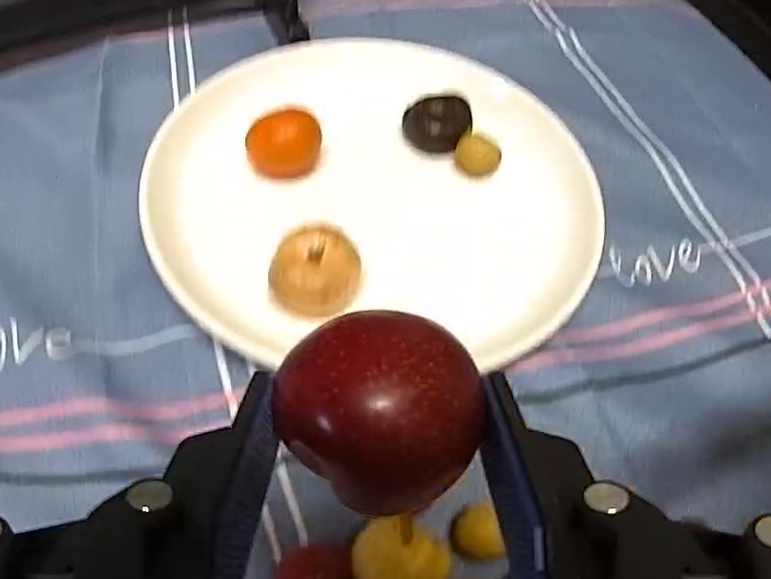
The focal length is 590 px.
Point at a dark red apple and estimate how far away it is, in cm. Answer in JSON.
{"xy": [381, 409], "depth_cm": 9.5}
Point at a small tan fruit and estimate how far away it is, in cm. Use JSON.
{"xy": [479, 156], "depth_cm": 34.1}
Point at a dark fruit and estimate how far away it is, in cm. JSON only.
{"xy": [435, 121], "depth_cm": 35.3}
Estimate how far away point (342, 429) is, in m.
0.095
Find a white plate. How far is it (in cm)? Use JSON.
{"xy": [471, 259], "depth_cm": 31.7}
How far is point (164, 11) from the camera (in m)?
0.418
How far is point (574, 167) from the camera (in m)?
0.335
